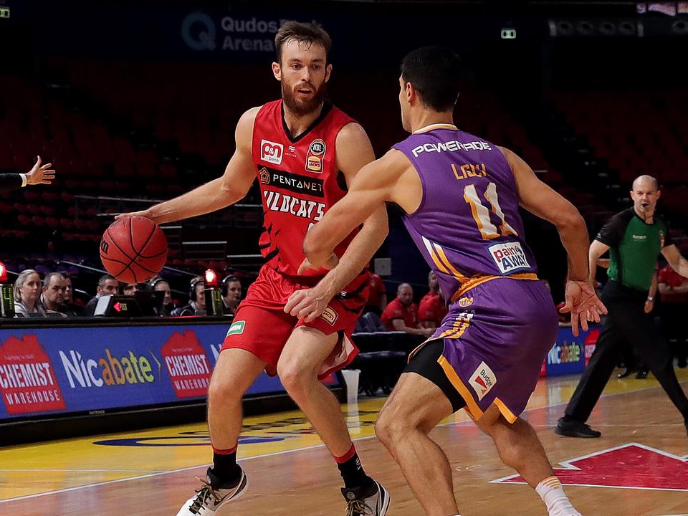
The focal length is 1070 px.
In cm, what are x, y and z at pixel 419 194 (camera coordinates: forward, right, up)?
(398, 28, 23)

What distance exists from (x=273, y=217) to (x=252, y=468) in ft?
9.27

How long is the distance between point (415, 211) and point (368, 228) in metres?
0.44

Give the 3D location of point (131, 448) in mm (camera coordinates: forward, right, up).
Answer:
(8658, -1730, -1555)

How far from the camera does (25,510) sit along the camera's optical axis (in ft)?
18.5

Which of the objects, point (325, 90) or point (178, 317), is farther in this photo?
point (178, 317)

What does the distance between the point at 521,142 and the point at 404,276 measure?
580 cm

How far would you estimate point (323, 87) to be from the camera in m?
4.97

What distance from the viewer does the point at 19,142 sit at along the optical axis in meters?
22.2

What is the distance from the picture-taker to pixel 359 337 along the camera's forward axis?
43.6 feet

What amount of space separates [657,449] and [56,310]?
6168mm

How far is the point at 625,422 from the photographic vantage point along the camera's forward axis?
10149 mm

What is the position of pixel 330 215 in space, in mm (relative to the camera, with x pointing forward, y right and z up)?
(4052, -50, 161)

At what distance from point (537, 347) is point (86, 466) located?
15.1ft

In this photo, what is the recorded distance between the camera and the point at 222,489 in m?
4.84

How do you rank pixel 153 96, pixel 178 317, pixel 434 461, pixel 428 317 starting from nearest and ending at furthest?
pixel 434 461
pixel 178 317
pixel 428 317
pixel 153 96

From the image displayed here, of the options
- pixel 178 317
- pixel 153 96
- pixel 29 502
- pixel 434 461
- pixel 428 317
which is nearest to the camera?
pixel 434 461

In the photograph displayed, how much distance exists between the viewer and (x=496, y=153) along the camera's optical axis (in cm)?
410

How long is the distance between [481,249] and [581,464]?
3620mm

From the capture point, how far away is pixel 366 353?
44.4 feet

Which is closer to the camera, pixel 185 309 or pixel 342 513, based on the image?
pixel 342 513

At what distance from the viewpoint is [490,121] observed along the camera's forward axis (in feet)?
95.4
